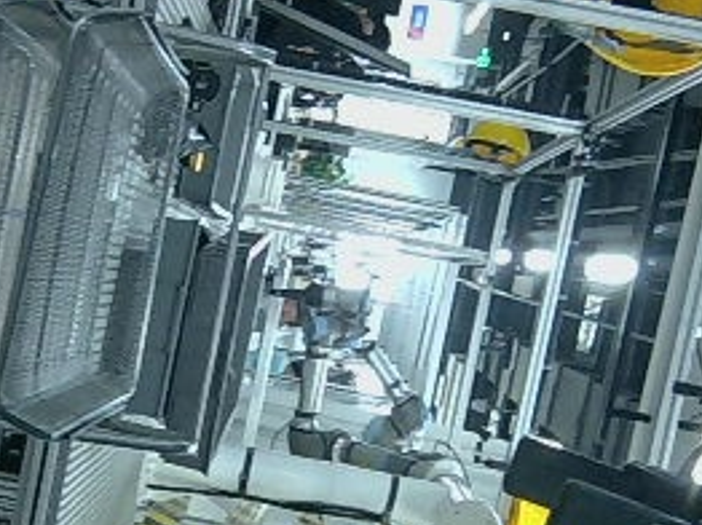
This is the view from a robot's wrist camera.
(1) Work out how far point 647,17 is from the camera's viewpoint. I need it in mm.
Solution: 1985 mm
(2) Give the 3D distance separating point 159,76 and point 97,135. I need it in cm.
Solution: 13.1 cm
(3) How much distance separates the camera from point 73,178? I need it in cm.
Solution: 78.9 cm
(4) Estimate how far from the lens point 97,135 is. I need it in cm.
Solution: 83.1 cm
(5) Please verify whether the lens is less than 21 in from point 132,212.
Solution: nope
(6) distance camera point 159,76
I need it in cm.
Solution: 94.7 cm
